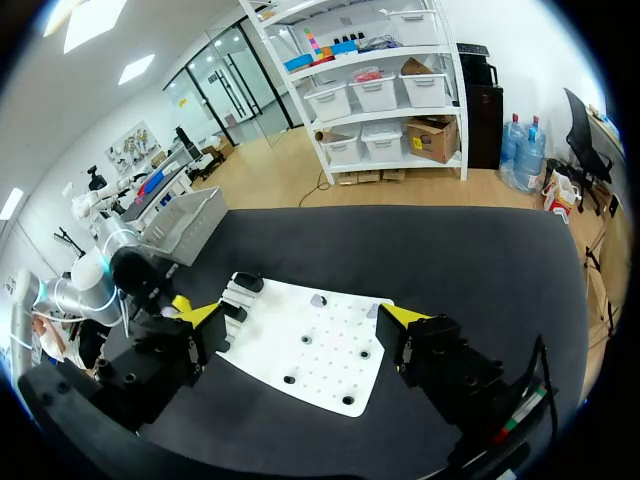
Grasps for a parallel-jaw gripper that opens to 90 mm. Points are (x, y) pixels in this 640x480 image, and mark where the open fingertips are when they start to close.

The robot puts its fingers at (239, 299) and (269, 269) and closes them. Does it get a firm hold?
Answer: Yes

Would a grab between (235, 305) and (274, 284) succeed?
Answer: No

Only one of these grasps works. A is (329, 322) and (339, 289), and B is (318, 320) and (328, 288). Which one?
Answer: B

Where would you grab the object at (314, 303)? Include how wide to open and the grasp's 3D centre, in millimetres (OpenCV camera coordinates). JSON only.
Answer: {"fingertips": [[305, 313], [336, 294]], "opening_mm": 51, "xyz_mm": [19, 97, 280]}

